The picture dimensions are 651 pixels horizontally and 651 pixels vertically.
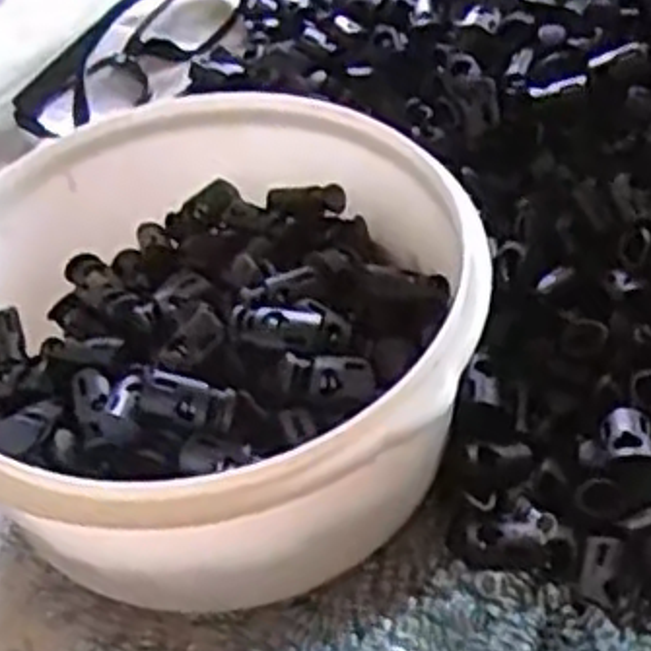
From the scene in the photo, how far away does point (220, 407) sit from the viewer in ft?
1.01

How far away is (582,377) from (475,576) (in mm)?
71

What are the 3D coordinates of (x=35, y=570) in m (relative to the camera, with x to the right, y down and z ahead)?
(-0.090, 0.076, 0.346)

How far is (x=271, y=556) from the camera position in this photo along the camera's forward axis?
284 mm

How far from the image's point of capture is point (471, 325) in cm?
28.6

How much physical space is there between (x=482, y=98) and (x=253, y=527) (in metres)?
0.17

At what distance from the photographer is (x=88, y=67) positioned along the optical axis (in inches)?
19.34

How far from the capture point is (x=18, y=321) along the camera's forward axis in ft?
1.16

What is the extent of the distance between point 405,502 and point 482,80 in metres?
0.14

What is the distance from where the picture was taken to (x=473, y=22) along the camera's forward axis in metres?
0.40

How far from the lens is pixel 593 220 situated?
34.1 centimetres

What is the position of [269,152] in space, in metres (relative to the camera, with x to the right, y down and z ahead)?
(-0.019, -0.059, 0.378)

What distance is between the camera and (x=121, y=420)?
31.5cm

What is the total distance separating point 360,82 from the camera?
421 millimetres

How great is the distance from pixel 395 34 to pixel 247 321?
0.16 m

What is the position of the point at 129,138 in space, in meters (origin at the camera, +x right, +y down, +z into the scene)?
(-0.066, -0.063, 0.371)
